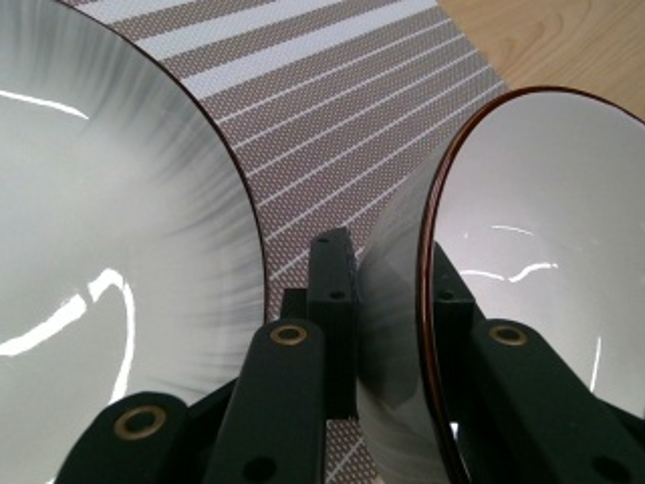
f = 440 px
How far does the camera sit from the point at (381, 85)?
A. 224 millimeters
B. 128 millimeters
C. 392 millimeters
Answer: A
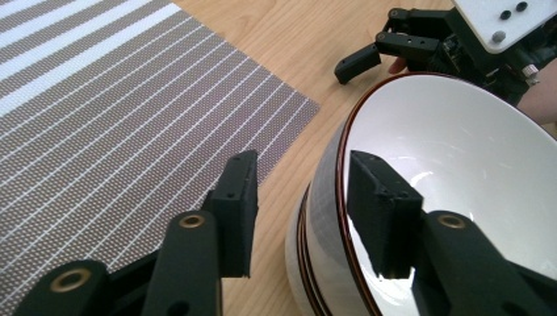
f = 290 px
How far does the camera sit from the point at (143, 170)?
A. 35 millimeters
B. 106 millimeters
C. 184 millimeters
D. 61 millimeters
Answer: C
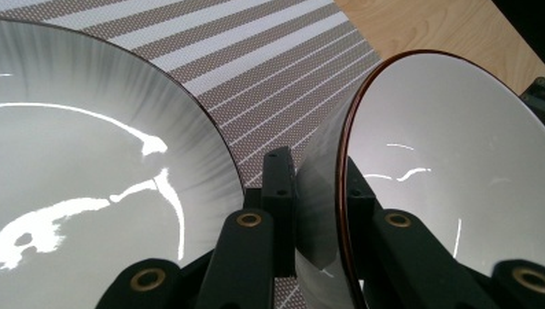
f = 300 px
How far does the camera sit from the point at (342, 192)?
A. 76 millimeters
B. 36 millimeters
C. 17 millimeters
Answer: A
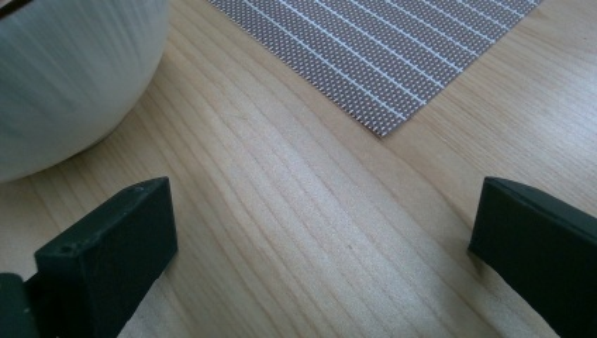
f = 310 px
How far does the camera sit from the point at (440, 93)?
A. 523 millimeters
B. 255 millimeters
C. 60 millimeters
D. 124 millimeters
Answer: D
